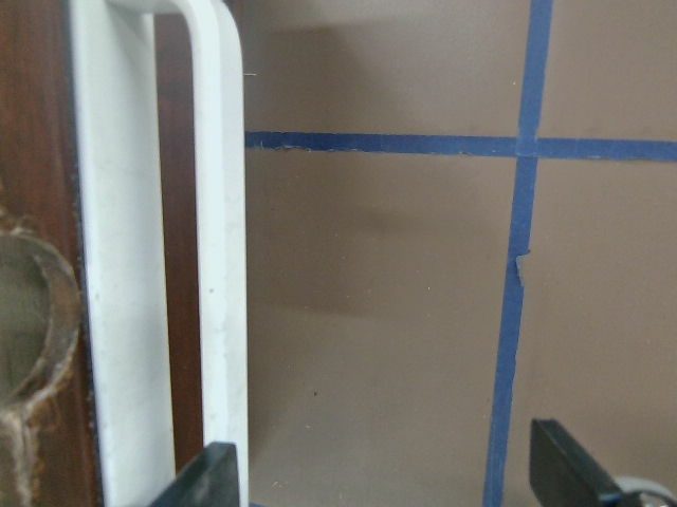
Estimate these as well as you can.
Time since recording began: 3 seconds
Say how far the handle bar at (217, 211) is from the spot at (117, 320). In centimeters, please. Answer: 4.1 centimetres
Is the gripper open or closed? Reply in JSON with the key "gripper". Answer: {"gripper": "open"}
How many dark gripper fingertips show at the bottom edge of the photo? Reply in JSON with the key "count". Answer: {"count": 2}
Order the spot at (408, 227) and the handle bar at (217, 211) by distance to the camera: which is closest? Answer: The handle bar at (217, 211)
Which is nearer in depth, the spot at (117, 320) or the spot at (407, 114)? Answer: The spot at (117, 320)
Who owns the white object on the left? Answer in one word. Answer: Unknown
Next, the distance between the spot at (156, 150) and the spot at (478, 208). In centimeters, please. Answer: 16.7 centimetres
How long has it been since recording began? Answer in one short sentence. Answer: It has been 3 seconds since recording began.
